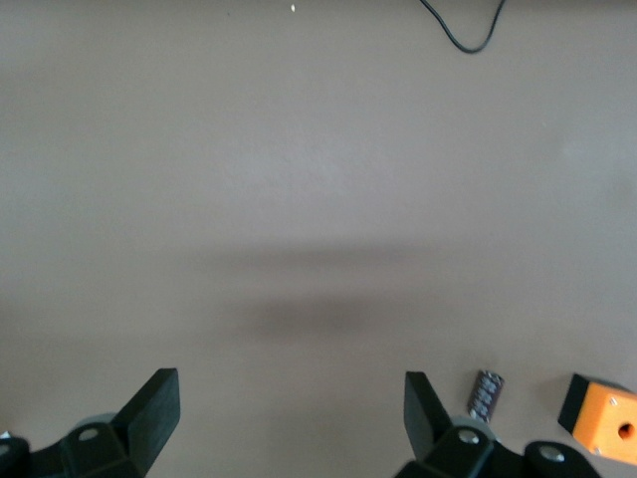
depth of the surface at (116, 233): 49.7 cm
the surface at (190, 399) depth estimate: 52.0 cm
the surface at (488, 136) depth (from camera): 49.5 cm
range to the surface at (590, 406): 49.0 cm
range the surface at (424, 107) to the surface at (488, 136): 9.2 cm
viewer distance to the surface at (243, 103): 48.5 cm
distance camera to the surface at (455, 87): 48.8 cm
